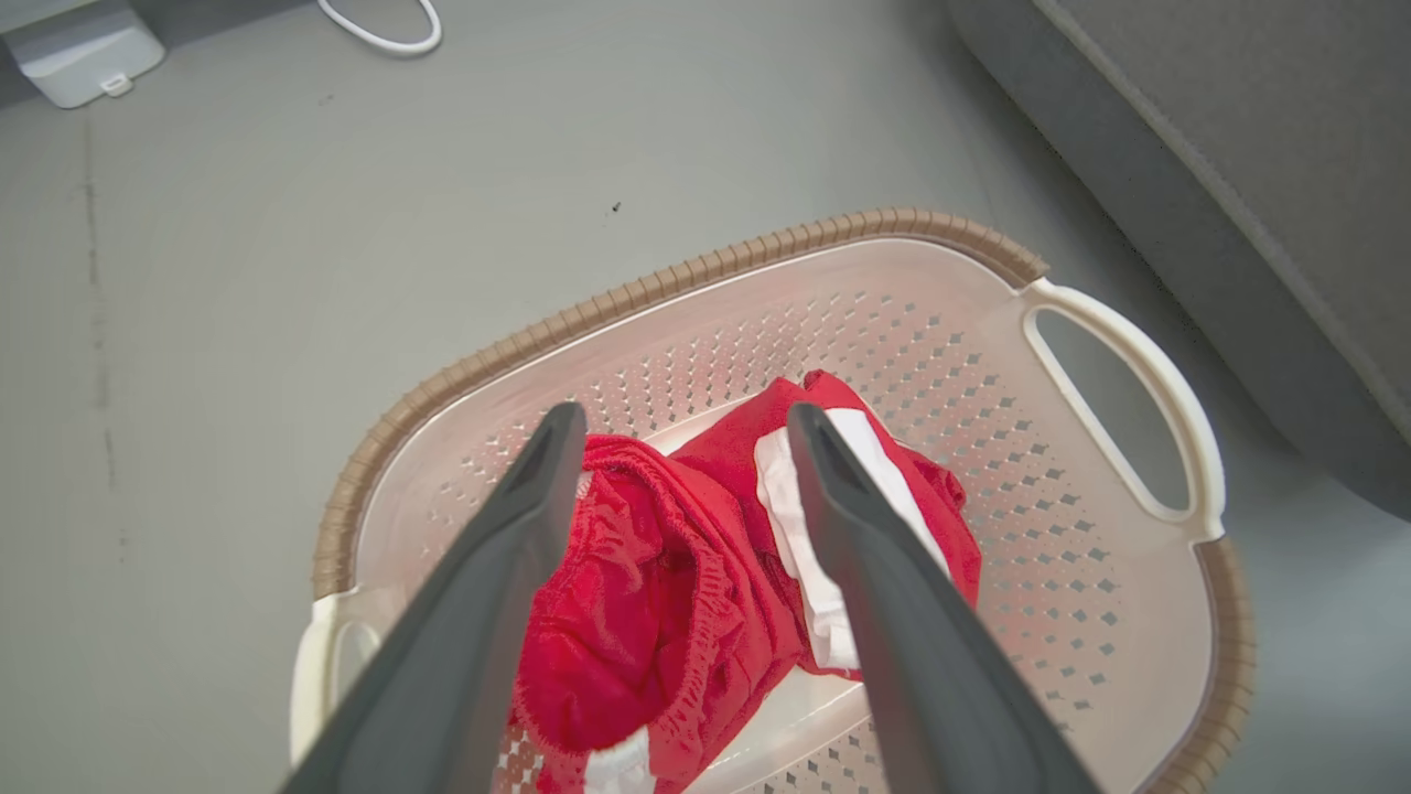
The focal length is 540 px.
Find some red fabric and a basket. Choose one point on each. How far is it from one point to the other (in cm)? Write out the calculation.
Red fabric: pixel (661, 573), depth ≈ 22.0 cm
Basket: pixel (661, 281), depth ≈ 20.3 cm
Difference across the image ≈ 11.6 cm
Depth difference = 22.0 − 20.3 = 1.7 cm
Straight-line distance = √(difference across the image² + depth difference²) = √(11.6² + 1.7²) = 11.7 cm
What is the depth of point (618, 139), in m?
0.417
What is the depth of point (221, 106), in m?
0.402
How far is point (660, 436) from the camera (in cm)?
31.2
